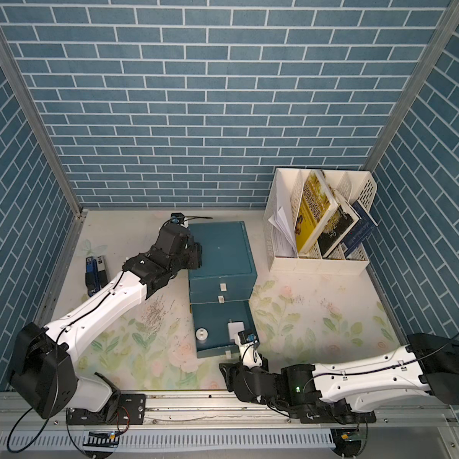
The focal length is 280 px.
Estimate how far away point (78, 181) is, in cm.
116.4
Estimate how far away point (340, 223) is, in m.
0.966
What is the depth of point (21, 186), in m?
0.892
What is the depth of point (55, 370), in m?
0.395
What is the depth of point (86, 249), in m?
1.102
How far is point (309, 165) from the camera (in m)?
1.106
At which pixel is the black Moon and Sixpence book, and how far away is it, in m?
(339, 225), 0.975 m
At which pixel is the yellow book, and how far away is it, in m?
(319, 202), 0.934 m
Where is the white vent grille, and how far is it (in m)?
(39, 440), 0.712 m
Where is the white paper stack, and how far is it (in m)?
(278, 218), 0.854 m
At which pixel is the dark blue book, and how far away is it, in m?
(366, 223), 0.975 m
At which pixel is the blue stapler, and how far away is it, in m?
(91, 266), 1.020 m
